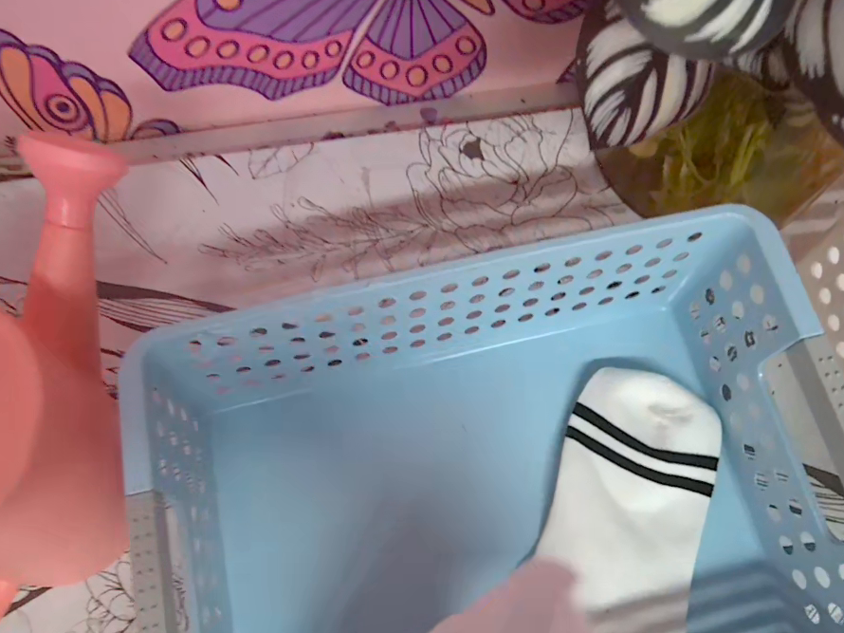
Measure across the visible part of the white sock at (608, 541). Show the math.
Physical span ≈ 7.8 cm
Opposite edges: (542, 532), (697, 553)
Span in pixels = sqrt((697 - 542)^2 + (553 - 532)^2) = 156 px
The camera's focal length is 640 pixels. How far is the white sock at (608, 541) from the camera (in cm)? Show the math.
Distance from the camera = focal length * physical span / span in pixels = 640 * 7.8 / 156 = 32.0 cm
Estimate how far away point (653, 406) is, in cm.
33.4
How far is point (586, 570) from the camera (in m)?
0.315
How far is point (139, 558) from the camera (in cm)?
24.6
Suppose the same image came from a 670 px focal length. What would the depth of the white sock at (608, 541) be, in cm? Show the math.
Distance from the camera = focal length * physical span / span in pixels = 670 * 7.8 / 156 = 33.5 cm
